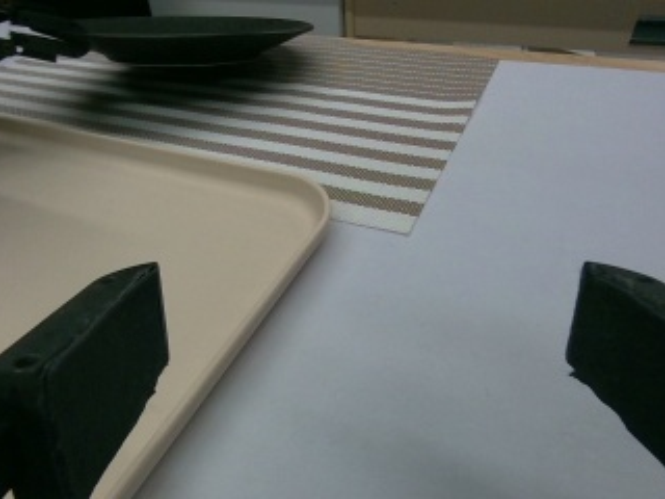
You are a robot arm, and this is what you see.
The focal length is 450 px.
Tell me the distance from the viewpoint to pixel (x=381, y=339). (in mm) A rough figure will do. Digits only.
165

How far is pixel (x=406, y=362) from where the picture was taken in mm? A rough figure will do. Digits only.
157

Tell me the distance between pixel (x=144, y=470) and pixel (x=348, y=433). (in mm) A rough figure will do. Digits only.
59

